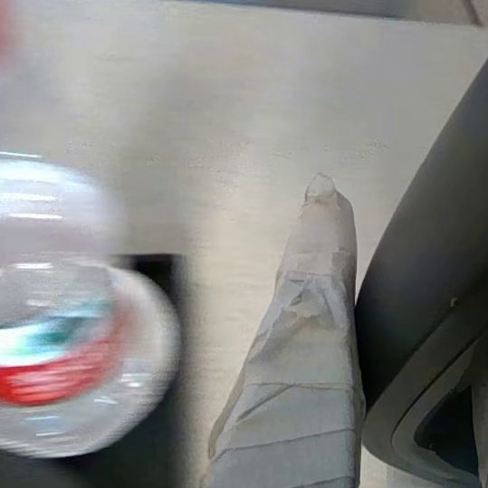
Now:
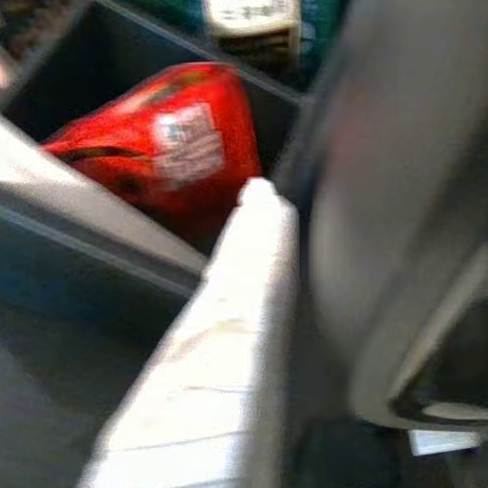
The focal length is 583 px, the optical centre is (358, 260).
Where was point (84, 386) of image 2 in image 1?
out of view
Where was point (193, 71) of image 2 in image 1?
out of view
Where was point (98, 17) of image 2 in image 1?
out of view
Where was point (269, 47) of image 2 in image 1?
out of view
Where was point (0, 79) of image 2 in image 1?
out of view
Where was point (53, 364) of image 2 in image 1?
out of view
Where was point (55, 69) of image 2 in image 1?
out of view
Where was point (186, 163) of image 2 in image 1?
out of view
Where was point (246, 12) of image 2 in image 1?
out of view
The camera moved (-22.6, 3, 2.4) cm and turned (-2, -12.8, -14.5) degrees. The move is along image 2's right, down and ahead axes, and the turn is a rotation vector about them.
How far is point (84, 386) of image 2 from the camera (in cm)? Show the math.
Same point in image 1: out of view, so can't triangulate
Depth ~ 20.1 cm
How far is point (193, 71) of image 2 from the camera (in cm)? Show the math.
Same point in image 1: out of view, so can't triangulate
Depth ~ 19.6 cm
